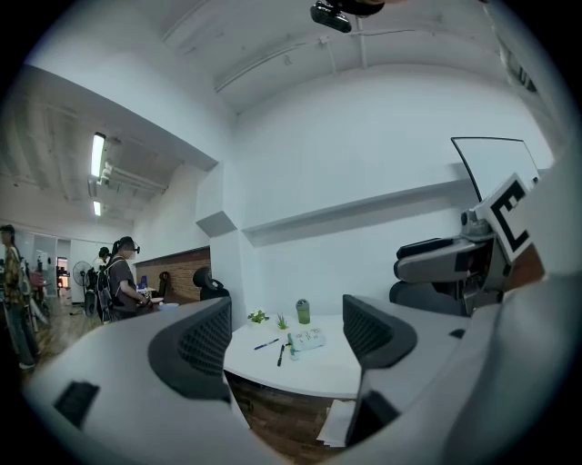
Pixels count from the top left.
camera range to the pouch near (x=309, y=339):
53.0 centimeters
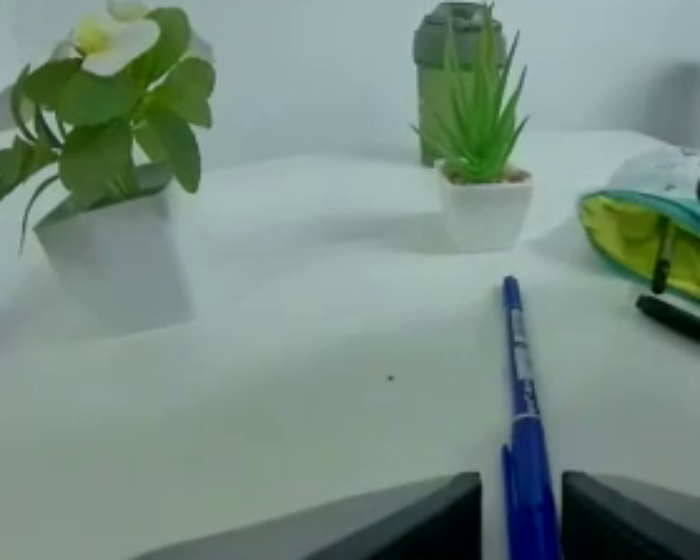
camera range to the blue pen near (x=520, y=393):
12.2 centimeters
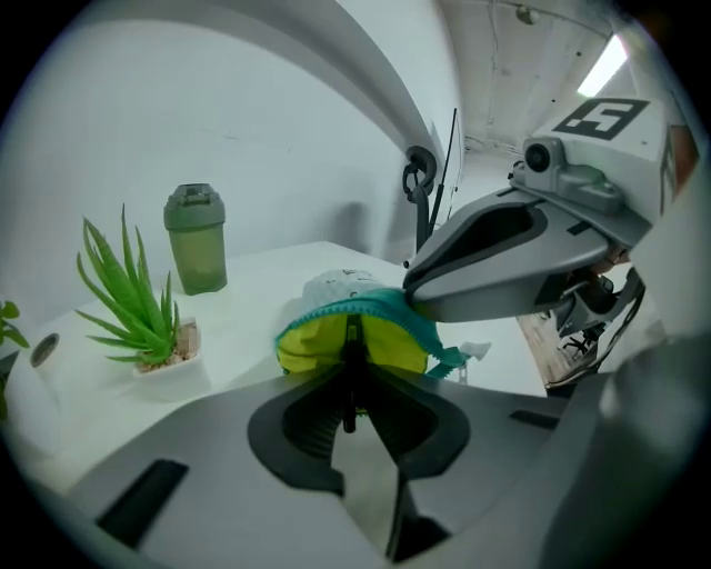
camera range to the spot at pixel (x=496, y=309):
6.2 centimeters
